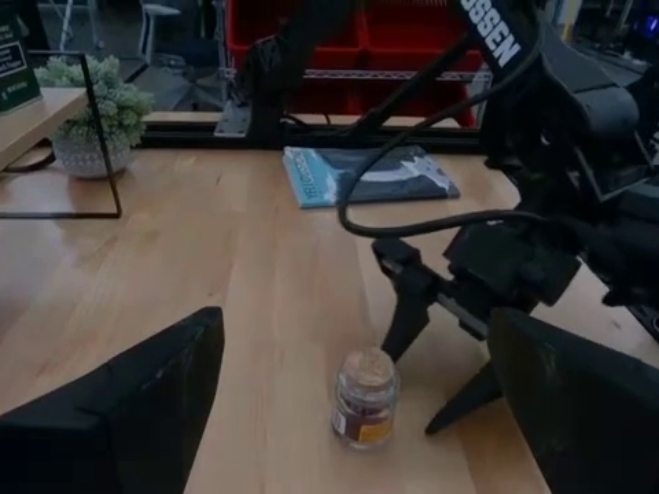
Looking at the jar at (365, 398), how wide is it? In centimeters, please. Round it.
4 centimeters
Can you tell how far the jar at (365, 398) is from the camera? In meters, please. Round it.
0.26 meters
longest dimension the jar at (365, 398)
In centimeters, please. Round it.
6 centimeters
